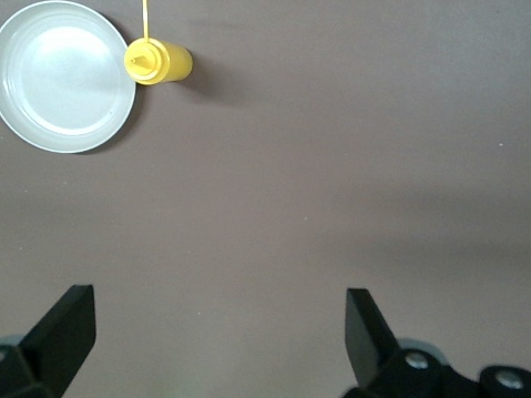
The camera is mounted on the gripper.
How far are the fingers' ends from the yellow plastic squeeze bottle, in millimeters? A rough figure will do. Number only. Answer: 313
